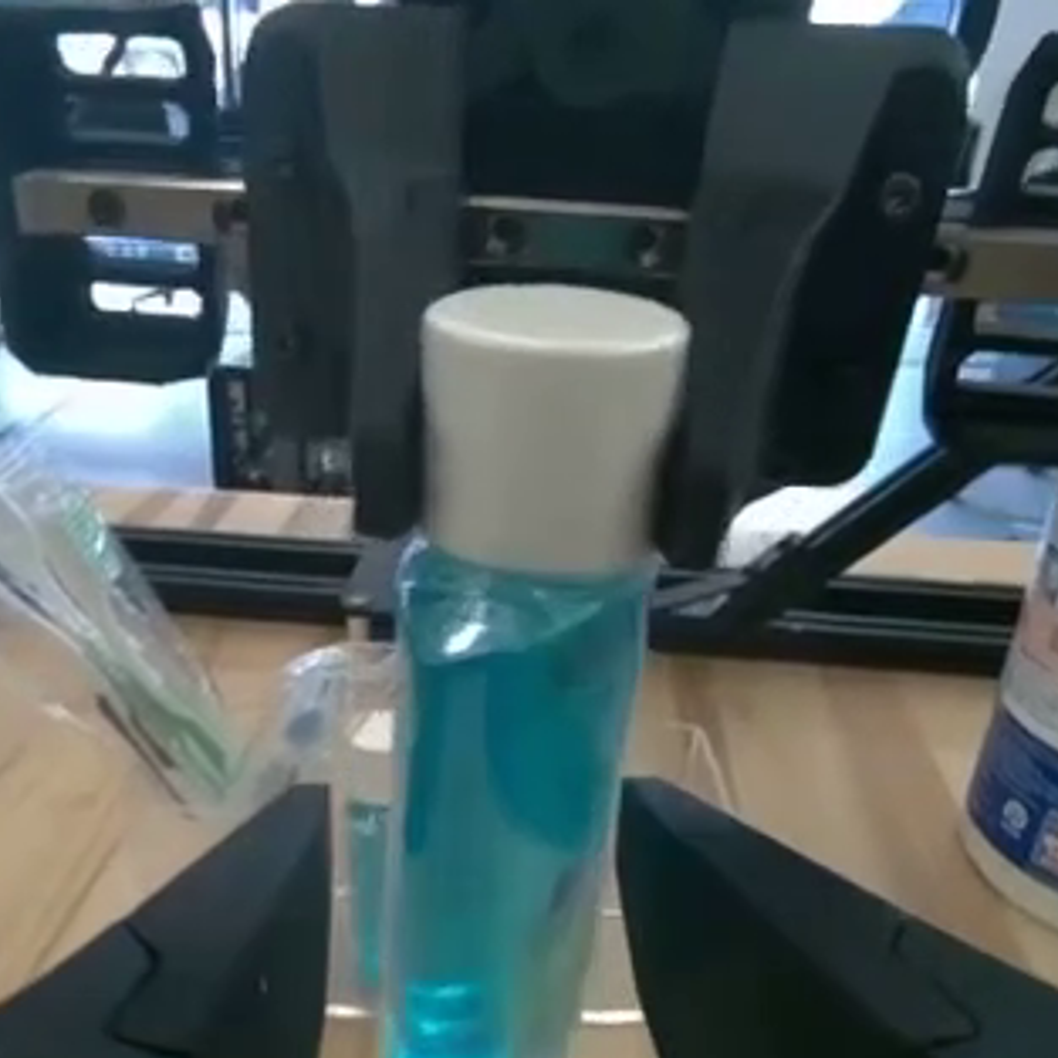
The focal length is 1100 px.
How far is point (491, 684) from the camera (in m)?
0.107
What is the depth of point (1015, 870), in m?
0.389
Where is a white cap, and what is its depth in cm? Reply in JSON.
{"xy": [556, 359], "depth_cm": 9.7}
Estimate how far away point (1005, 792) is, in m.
0.391
